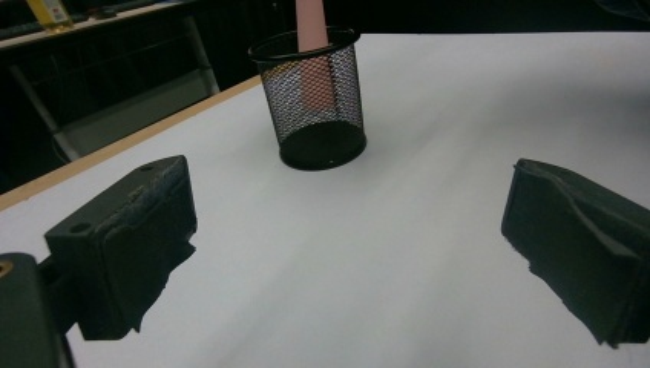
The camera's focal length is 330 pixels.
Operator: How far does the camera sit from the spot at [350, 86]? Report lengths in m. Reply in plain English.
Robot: From the lens, the spot at [350, 86] is about 0.265 metres away.
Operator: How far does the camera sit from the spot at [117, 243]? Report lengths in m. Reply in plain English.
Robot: From the lens, the spot at [117, 243] is about 0.062 metres away.
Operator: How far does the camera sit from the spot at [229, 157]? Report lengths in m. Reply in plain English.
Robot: From the lens, the spot at [229, 157] is about 0.338 metres away.
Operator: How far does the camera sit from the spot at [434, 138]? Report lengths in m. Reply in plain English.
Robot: From the lens, the spot at [434, 138] is about 0.304 metres away.
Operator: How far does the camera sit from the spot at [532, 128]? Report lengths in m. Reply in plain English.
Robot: From the lens, the spot at [532, 128] is about 0.291 metres away.
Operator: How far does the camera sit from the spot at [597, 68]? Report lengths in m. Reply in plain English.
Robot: From the lens, the spot at [597, 68] is about 0.367 metres away.
